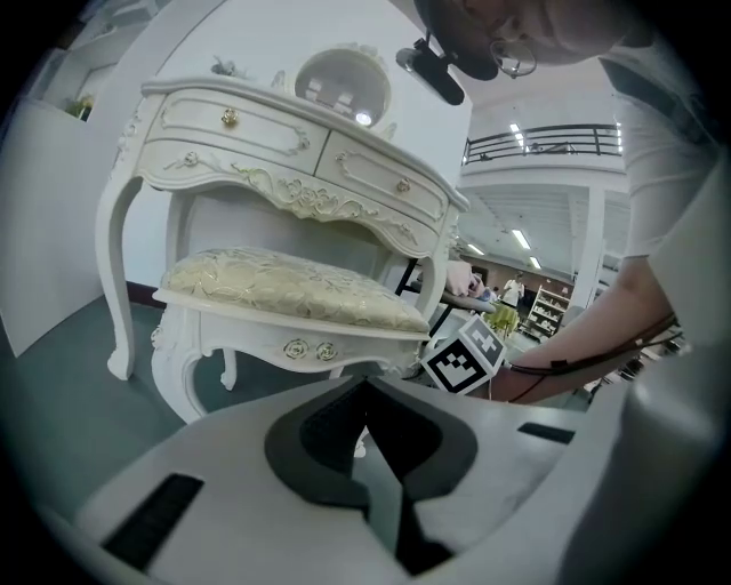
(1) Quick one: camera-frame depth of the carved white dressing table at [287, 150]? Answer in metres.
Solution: 0.260
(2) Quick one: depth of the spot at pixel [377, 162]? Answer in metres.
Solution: 0.334
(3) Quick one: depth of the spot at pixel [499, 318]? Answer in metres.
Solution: 2.800
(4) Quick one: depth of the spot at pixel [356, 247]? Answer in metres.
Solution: 0.822
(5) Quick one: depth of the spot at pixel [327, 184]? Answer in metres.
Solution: 0.317
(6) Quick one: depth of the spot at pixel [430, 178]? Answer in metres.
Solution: 0.382
